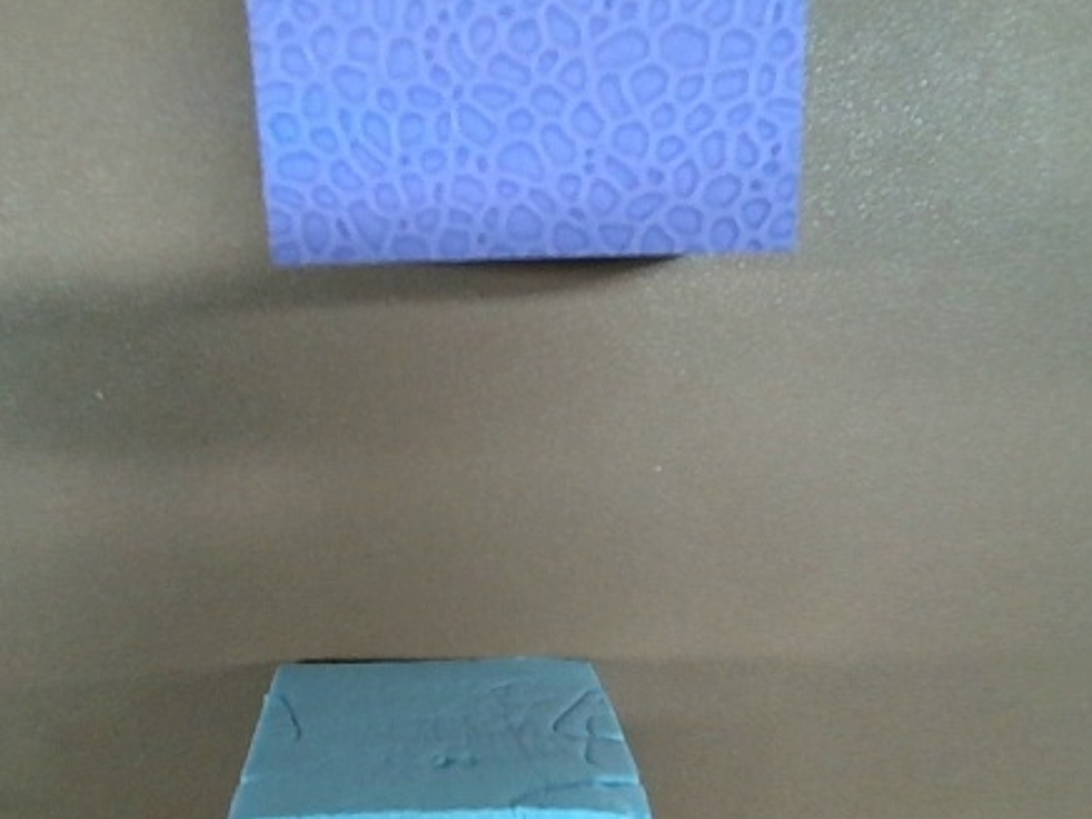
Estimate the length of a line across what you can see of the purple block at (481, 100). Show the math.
Real size: about 5.4 cm
Edges: (256, 100), (802, 100)
Size in pixels = 802 - 256 = 546 px
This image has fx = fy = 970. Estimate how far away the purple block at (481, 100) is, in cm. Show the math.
Distance from the camera = focal length * real size / size in pixels = 970 * 5.4 / 546 = 9.6 cm
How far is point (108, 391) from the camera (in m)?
0.16
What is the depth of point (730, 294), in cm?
15.8
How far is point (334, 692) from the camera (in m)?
0.17
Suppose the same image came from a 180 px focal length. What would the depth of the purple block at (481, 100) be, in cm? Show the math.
Distance from the camera = focal length * real size / size in pixels = 180 * 5.4 / 546 = 1.8 cm
